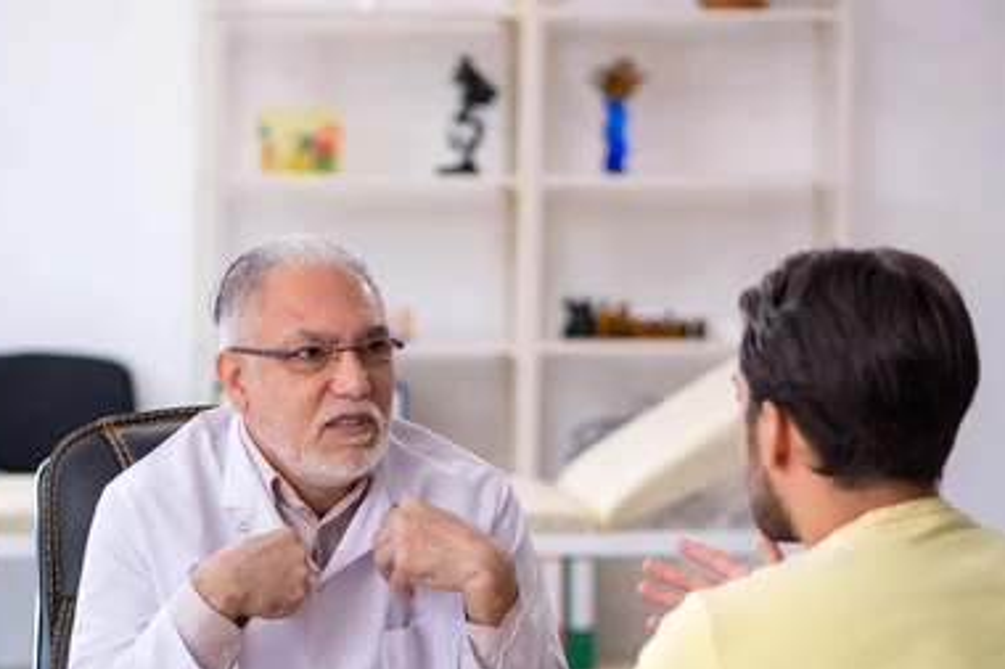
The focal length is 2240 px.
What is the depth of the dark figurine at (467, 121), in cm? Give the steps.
Endpoints: (468, 55), (448, 175)
Physical size: about 35.1 cm
Size in pixels = sqrt((468 - 448)^2 + (175 - 55)^2) = 122 px
Distance from the camera = focal length * physical size / size in pixels = 2240 * 35.1 / 122 = 644.5 cm
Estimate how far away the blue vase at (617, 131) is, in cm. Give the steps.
Endpoints: (615, 97), (615, 173)
Physical size: about 22.0 cm
Size in pixels = 173 - 97 = 76 px
Distance from the camera = focal length * physical size / size in pixels = 2240 * 22.0 / 76 = 648.4 cm
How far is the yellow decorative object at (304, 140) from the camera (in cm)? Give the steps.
Endpoints: (256, 138), (341, 138)
Physical size: about 24.1 cm
Size in pixels = 341 - 256 = 85 px
Distance from the camera = focal length * physical size / size in pixels = 2240 * 24.1 / 85 = 635.1 cm
